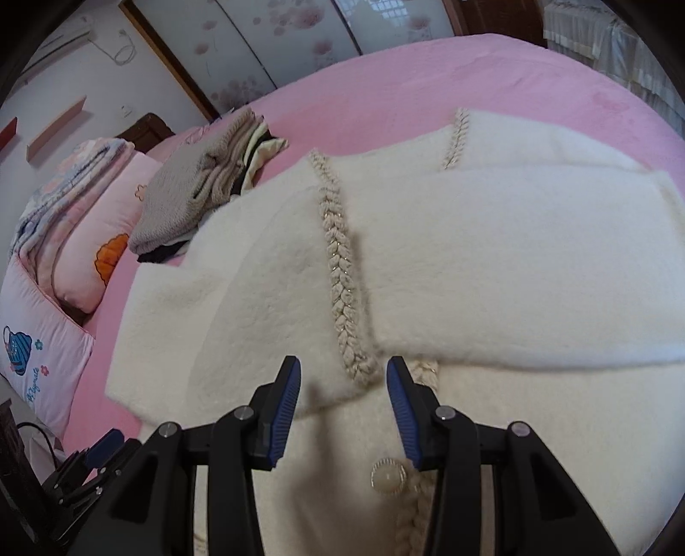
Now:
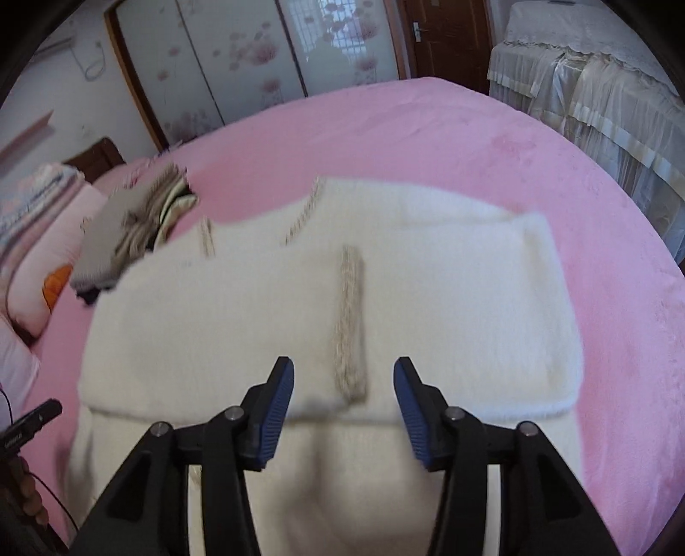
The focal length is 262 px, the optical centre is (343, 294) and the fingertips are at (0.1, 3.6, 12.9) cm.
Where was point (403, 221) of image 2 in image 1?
[564, 159]
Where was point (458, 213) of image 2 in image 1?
[606, 160]
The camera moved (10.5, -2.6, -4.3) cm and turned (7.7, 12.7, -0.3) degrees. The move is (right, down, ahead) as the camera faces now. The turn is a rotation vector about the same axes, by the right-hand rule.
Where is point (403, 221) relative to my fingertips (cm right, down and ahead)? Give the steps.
Match in image 1: (564, 159)
Lens distortion: too large to triangulate
Depth by eye ≈ 24.6 cm
Right of the camera ≈ 6.0 cm
Down from the camera ≈ -7.1 cm
Offset = (right, down, depth) − fingertips = (6.0, -7.1, 24.6) − (0.1, 3.6, 12.9) = (5.9, -10.7, 11.7) cm
If I closed now, would that point be between the fingertips? no
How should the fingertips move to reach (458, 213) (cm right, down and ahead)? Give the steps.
Match in image 1: (606, 160)
Lens distortion: too large to triangulate
Depth by eye ≈ 23.6 cm
Right of the camera ≈ 11.5 cm
Down from the camera ≈ -8.1 cm
Offset = (right, down, depth) − fingertips = (11.5, -8.1, 23.6) − (0.1, 3.6, 12.9) = (11.4, -11.7, 10.7) cm
If I closed now, would that point be between the fingertips? no
